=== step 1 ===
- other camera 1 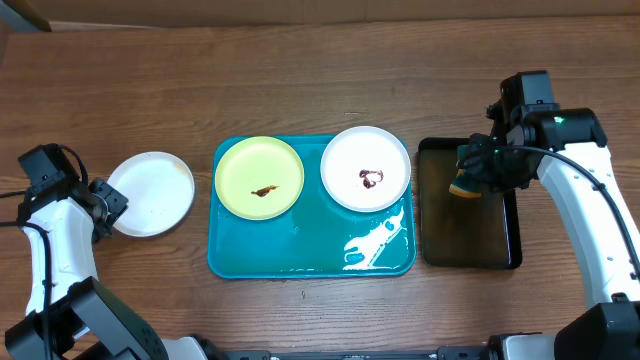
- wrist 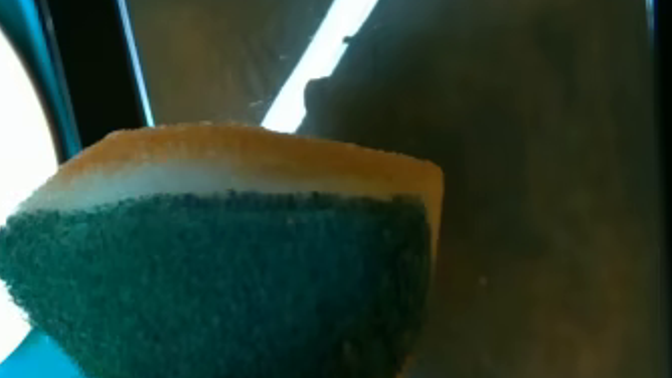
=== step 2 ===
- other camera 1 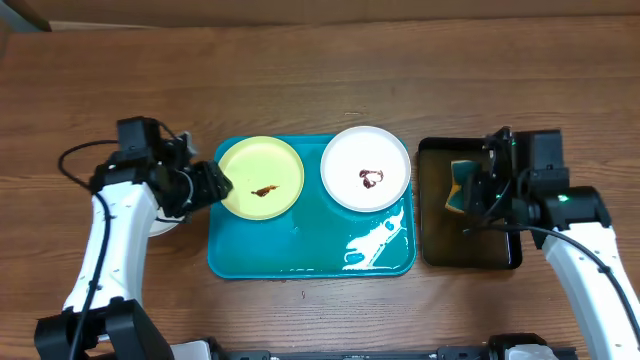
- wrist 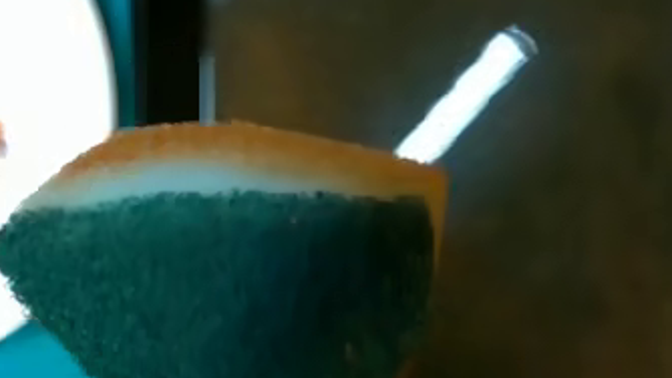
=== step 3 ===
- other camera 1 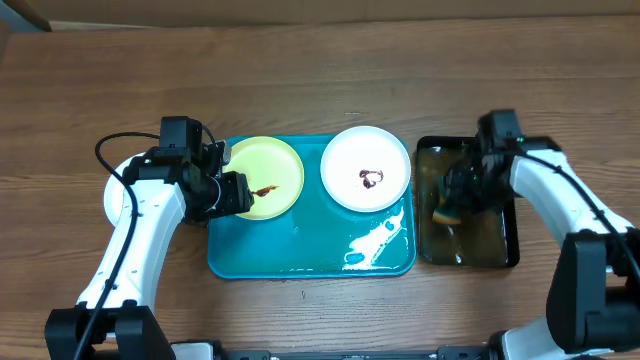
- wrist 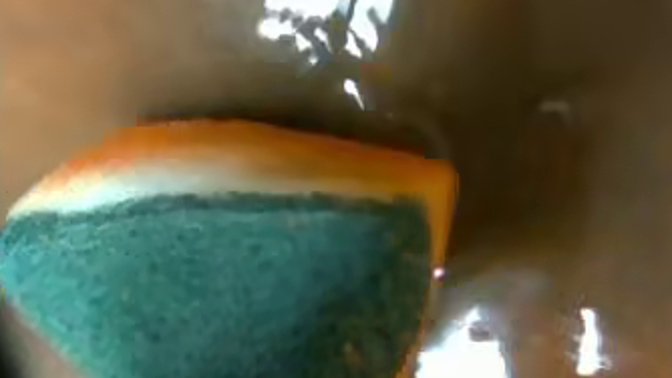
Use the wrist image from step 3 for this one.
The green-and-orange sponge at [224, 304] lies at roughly 3.0 in from the camera.
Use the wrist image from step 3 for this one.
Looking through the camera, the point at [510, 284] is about 4.5 in away.
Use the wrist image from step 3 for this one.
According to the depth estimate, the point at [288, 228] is 3.0 in from the camera.
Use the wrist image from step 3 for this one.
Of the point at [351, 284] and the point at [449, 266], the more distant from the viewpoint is the point at [449, 266].
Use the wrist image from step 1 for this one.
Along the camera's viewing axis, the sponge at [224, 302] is 2.8 in out.
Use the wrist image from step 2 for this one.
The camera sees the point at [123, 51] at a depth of 9.0 in.
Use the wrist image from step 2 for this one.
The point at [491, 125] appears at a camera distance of 8.6 in.
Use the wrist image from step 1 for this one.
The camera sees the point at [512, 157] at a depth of 9.0 in.
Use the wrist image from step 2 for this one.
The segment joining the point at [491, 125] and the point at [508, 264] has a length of 1.8 in.
